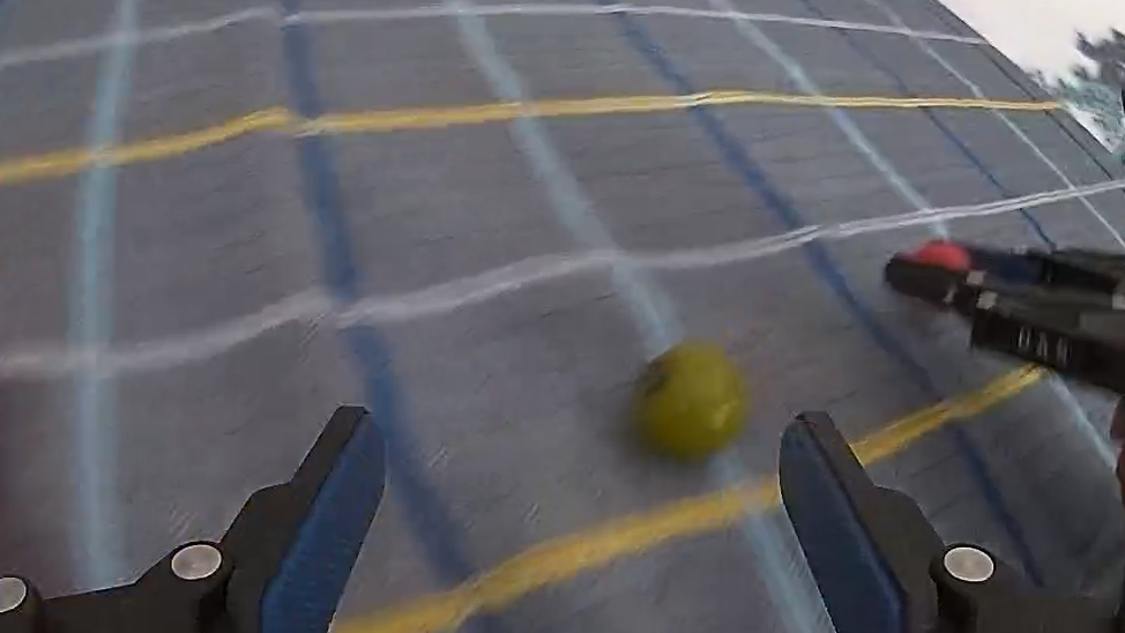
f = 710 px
The breadth of the yellow-green tomato @ (690, 401) is about 37 mm.
The camera sees the red tomato @ (938, 254) at a depth of 285 mm.
The distance from the camera to the yellow-green tomato @ (690, 401) is 214 mm.
